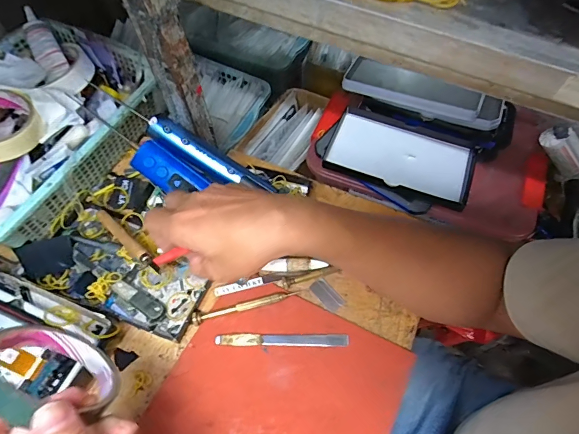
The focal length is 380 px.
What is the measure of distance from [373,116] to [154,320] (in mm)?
364

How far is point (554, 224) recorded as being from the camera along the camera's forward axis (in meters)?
0.546

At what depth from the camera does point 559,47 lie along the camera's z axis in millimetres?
238

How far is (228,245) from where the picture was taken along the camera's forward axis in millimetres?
308

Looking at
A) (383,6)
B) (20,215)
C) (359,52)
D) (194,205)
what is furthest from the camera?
(20,215)

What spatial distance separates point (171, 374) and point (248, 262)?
0.481ft

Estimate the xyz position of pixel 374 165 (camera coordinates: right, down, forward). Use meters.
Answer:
(0.108, -0.065, 0.473)

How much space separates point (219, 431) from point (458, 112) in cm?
42.6

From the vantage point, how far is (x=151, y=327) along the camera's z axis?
1.281 ft

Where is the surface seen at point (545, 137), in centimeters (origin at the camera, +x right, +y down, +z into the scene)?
(33.1, -10.4, 46.3)

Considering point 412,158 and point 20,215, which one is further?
point 412,158

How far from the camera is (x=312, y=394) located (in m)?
0.351

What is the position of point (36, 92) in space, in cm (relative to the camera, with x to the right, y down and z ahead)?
(-26.4, -13.1, 42.9)

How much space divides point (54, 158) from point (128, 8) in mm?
185

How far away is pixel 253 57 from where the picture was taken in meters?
0.705

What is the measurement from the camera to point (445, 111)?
459mm

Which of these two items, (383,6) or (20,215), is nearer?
(383,6)

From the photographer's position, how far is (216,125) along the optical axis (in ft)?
2.096

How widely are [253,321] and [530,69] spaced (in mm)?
315

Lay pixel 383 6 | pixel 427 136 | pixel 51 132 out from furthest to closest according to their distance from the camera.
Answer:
pixel 427 136 > pixel 51 132 > pixel 383 6

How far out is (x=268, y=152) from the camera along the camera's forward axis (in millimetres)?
605

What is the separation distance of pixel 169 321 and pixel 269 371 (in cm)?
11.2
